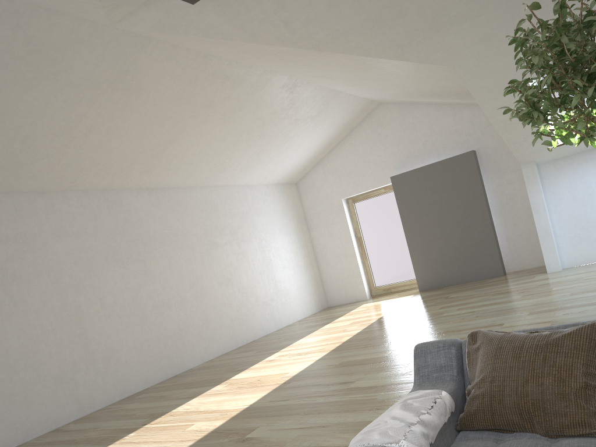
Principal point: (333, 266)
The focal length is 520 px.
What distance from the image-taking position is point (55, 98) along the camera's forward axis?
16.9 ft

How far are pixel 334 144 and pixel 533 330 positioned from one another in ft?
29.1

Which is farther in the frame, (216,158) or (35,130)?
(216,158)

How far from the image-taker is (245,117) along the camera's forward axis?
7528 millimetres

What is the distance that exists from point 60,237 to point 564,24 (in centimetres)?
615

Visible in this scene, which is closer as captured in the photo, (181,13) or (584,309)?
(181,13)

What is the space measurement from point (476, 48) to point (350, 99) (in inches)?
156

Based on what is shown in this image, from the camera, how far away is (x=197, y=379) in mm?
6717

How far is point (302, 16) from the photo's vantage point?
477 centimetres

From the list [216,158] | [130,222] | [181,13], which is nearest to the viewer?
[181,13]

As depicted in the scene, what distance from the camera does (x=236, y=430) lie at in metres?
4.06

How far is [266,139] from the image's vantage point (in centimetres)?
854

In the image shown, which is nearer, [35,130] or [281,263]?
[35,130]

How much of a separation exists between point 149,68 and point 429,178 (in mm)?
5363

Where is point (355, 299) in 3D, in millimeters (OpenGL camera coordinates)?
(454, -697, -10882)

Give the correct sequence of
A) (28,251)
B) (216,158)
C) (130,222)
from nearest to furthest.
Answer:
(28,251) < (130,222) < (216,158)

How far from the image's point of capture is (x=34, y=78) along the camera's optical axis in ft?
15.7

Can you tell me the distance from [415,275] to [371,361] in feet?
15.7

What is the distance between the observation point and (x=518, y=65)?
220 cm

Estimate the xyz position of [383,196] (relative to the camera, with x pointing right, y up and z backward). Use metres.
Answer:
(1.00, 1.41, -10.44)

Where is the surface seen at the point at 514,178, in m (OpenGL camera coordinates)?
(3.13, 1.52, -8.95)

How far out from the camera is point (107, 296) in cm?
680

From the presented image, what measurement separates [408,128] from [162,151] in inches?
186
